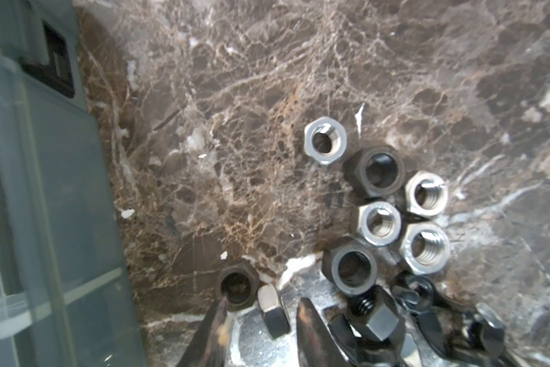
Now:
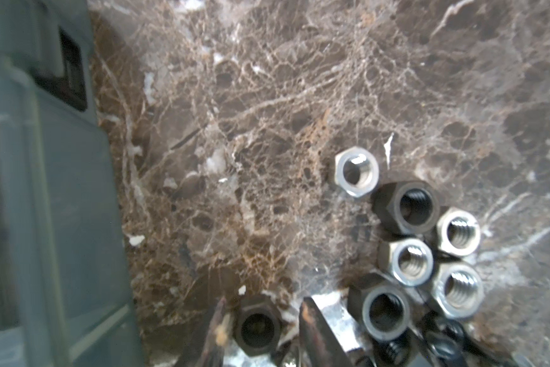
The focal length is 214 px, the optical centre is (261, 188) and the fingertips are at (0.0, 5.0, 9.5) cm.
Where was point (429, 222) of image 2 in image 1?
[394, 184]
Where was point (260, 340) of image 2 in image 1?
[240, 297]
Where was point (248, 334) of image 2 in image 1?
[230, 294]
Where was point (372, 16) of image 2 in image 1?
out of view
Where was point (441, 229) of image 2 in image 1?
[409, 192]
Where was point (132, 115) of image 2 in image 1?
[118, 101]
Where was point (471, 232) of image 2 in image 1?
[439, 194]
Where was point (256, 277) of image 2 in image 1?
[236, 243]
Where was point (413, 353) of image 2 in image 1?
[378, 304]
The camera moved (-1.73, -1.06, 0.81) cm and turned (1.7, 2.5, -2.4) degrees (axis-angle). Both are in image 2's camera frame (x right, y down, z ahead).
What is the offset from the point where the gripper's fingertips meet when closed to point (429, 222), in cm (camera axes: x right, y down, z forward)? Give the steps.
Match in image 1: (394, 184)
Lens distortion: small
Corrected for the turn = (394, 184) rotated by (-1.7, -2.5, 2.4) degrees = (381, 196)
Disparity in x = 381 − 429 = -48 px
Pixels from centre = 381 − 261 = 120 px
Depth = (focal length × move right − pixels from centre × move ahead) ÷ disparity = (214 × (-1.73) − 120 × 0.81) ÷ (-48) = (-370.22 − 97.2) ÷ (-48) = -467.42 ÷ (-48) = 9.7 cm
Right of the camera ≈ 7.6 cm
Down from the camera ≈ 1.4 cm
Offset = (right, down, depth) − fingertips = (7.6, 1.4, 9.7) − (0.0, 5.0, 9.5) = (7.6, -3.6, 0.2) cm
Would closing now pinch that exact spot? no
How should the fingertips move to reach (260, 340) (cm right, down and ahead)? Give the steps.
Match in image 1: (240, 297)
Lens distortion: small
Corrected for the turn = (240, 297) rotated by (-1.7, -2.5, 2.4) degrees = (225, 305)
Disparity in x = 225 − 260 = -35 px
Pixels from centre = 225 − 261 = -36 px
Depth = (focal length × move right − pixels from centre × move ahead) ÷ disparity = (214 × (-1.73) − (-36) × 0.81) ÷ (-35) = (-370.22 − (-29.16)) ÷ (-35) = -341.06 ÷ (-35) = 9.7 cm
Right of the camera ≈ -0.1 cm
Down from the camera ≈ 6.5 cm
Offset = (right, down, depth) − fingertips = (-0.1, 6.5, 9.7) − (0.0, 5.0, 9.5) = (-0.1, 1.5, 0.2) cm
Would closing now pinch that exact spot? maybe
